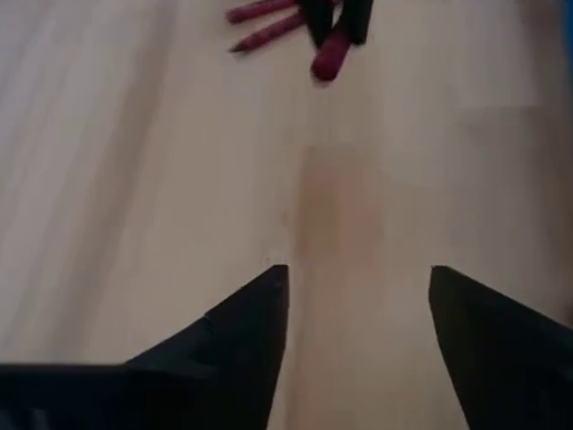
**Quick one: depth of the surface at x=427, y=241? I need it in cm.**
20.2 centimetres

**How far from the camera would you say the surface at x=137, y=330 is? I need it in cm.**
22.2 centimetres

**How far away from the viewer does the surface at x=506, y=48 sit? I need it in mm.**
241 millimetres

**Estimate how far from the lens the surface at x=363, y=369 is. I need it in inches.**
7.2 inches

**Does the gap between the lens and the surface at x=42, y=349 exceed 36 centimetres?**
No

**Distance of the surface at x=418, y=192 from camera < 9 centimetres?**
No

